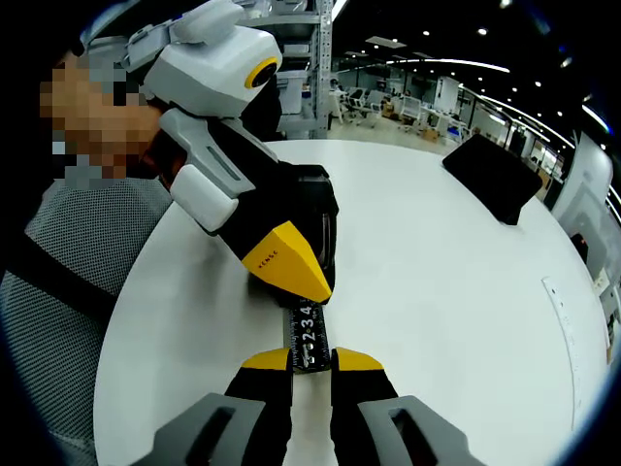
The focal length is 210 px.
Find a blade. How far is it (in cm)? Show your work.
Location: (308, 335)
Endpoints: (288, 339), (326, 333)
Size in pixels = √((326 - 288)² + (339 - 333)²) = 38 px
Actual size ≈ 2.3 cm
Distance = focal length · actual size / size in pixels = 210 · 2.3 / 38 = 12.7 cm
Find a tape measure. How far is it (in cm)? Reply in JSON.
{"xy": [310, 218], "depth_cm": 12.0}
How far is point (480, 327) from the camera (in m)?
0.14
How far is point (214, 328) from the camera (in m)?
0.14
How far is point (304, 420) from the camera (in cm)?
9.6
